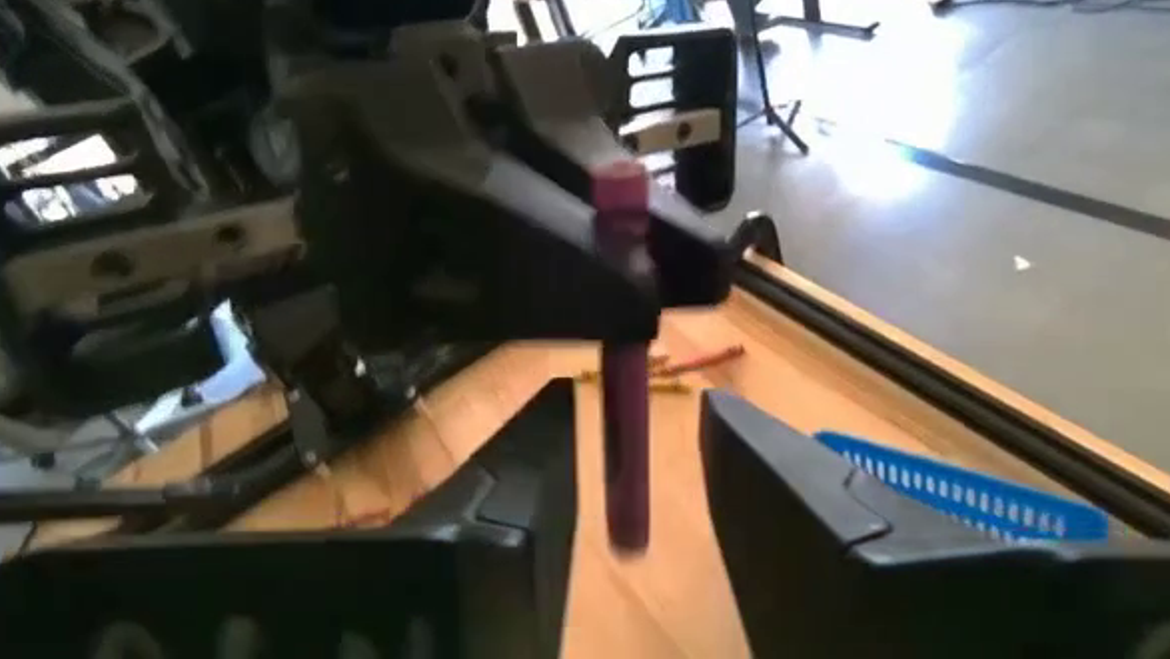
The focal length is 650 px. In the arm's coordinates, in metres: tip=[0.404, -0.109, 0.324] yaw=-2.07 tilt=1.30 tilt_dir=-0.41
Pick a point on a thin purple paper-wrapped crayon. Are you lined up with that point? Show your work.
Thin purple paper-wrapped crayon: pixel (617, 190)
Going straight down, the gripper lands at: (655, 410)
Gap right in the image ≈ 0.004 m
Gap up in the image ≈ 0.017 m
Image right, in the arm's axes = (cos(yaw), sin(yaw)) = (cos(-2.07), sin(-2.07)) = (-0.479, -0.878)
Image up, in the arm's axes = (-sin(yaw), cos(yaw)) = (0.878, -0.479)
Move = gap right × image right + gap up × image up = 0.004 × (-0.479, -0.878) + 0.017 × (0.878, -0.479) = (0.013, -0.012) m
Target = tip + move = (0.404, -0.109) + (0.013, -0.012) = (0.417, -0.121) m
Distance to move = √(0.013² + (-0.012)²) = 0.018 m
Lined up (within 0.02 m)? 0.018 < 0.02, so yes
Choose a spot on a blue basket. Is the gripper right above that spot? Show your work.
Blue basket: pixel (1009, 510)
Going straight down, the gripper lands at: (655, 410)
Gap right in the image ≈ 0.136 m
Gap up in the image ≈ 0.140 m (measured parallel to the ground, though from here the point appears below the landing spot)
Image right, in the arm's axes = (cos(yaw), sin(yaw)) = (cos(-2.07), sin(-2.07)) = (-0.479, -0.878)
Image up, in the arm's axes = (-sin(yaw), cos(yaw)) = (0.878, -0.479)
Move = gap right × image right + gap up × image up = 0.136 × (-0.479, -0.878) + 0.140 × (0.878, -0.479) = (0.058, -0.186) m
Target = tip + move = (0.404, -0.109) + (0.058, -0.186) = (0.462, -0.295) m
Distance to move = √(0.058² + (-0.186)²) = 0.195 m
Lined up (within 0.02 m)? 0.195 ≥ 0.02, so no
